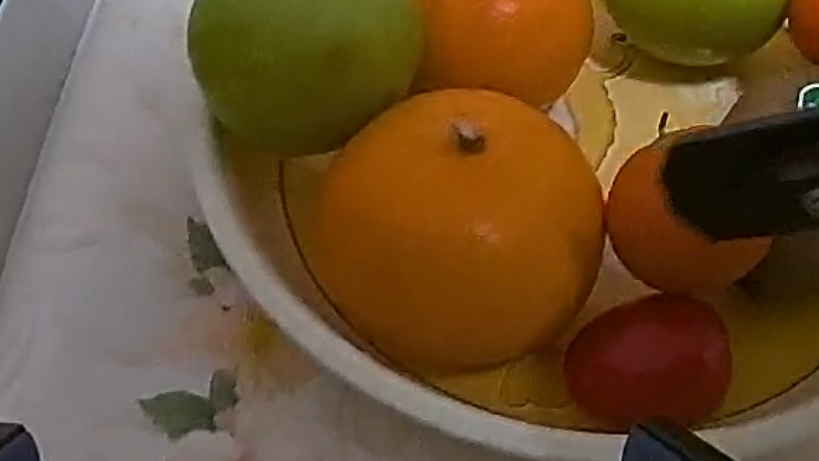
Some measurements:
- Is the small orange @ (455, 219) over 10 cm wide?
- no
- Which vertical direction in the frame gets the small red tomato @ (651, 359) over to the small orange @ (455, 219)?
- up
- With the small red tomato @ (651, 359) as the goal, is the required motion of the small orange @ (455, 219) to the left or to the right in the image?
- right
